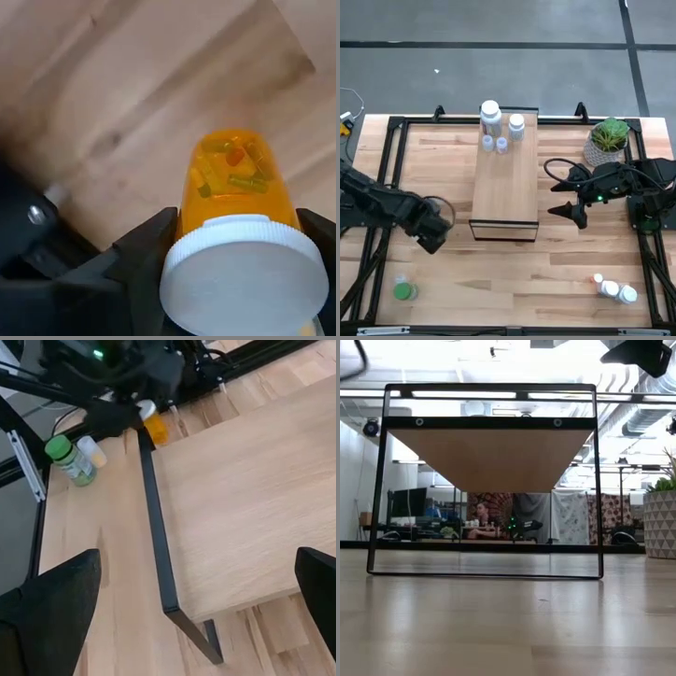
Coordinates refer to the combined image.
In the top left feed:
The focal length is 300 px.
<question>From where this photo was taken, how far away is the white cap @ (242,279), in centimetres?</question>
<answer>That's 7.6 centimetres.</answer>
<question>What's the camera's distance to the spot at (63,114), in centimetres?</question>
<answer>Approximately 17.9 centimetres.</answer>
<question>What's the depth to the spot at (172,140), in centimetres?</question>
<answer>It's about 17.4 centimetres away.</answer>
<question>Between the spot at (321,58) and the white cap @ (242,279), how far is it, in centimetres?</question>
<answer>Just about 11.7 centimetres.</answer>
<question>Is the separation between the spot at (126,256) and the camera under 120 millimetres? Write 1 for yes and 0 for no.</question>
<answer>1</answer>
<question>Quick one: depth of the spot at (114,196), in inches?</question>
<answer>Roughly 7.9 inches.</answer>
